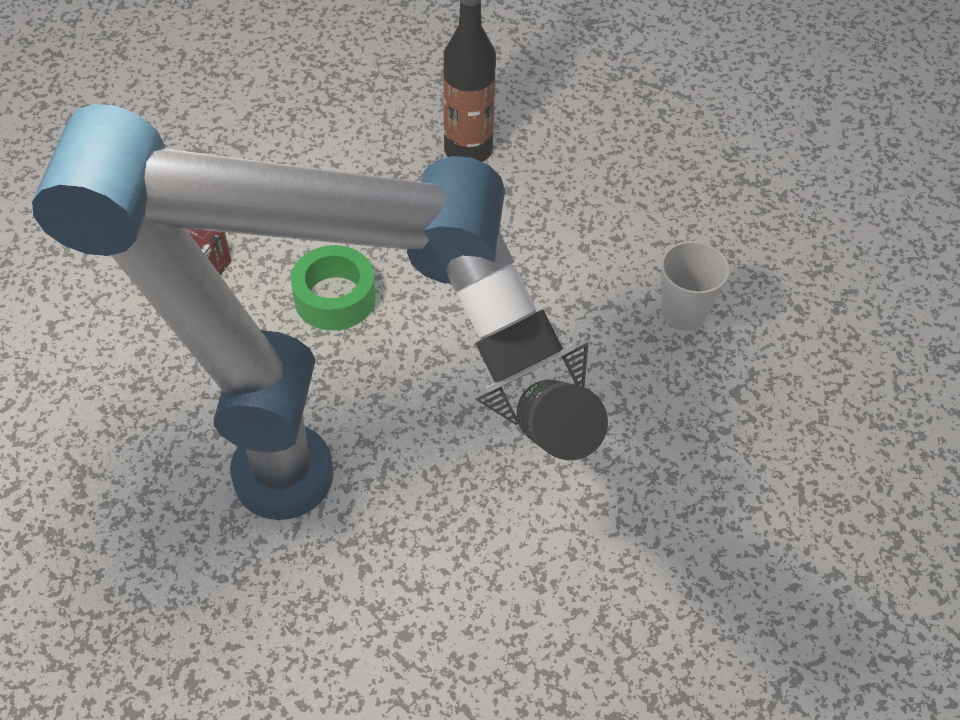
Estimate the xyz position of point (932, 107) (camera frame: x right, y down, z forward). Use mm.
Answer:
(730, -407, 2041)

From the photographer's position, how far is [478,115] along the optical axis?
6.124 feet

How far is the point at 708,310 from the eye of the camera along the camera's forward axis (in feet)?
5.697

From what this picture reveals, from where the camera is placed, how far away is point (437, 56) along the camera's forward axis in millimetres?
2092

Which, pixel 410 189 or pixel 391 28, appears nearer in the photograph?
pixel 410 189

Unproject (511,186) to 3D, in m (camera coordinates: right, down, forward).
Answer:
(0.048, -0.264, 1.923)

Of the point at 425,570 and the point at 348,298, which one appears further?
the point at 348,298

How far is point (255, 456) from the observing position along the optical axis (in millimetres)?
1519

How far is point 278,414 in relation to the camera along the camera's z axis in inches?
55.06

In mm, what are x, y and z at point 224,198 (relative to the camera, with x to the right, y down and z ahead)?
(-248, -156, 1227)

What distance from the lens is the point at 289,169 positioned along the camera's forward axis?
127.7 centimetres

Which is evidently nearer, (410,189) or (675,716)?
(410,189)

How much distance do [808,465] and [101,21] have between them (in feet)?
4.477

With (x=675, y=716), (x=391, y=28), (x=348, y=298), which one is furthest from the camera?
(x=391, y=28)

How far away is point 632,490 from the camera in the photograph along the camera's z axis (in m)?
1.617

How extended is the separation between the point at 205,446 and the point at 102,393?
168 millimetres

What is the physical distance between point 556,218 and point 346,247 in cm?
32.4

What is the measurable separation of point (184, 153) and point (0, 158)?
849mm

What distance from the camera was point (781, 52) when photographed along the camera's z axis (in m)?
2.113

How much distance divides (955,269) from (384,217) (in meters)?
0.948

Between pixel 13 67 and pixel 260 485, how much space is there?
0.934 metres

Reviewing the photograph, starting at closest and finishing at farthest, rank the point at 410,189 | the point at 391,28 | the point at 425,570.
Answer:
the point at 410,189, the point at 425,570, the point at 391,28

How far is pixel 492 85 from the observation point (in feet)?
6.045
